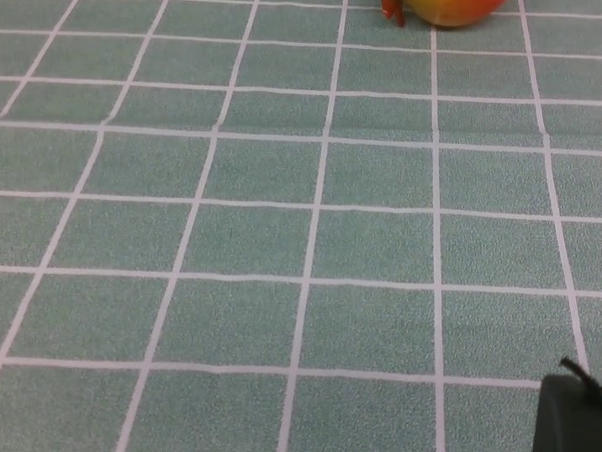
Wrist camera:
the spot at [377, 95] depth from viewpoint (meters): 0.37
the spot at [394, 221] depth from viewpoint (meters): 0.30
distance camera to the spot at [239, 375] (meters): 0.25
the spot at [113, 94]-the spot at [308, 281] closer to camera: spot at [308, 281]
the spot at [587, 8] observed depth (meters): 0.42
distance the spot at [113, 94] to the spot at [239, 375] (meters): 0.17
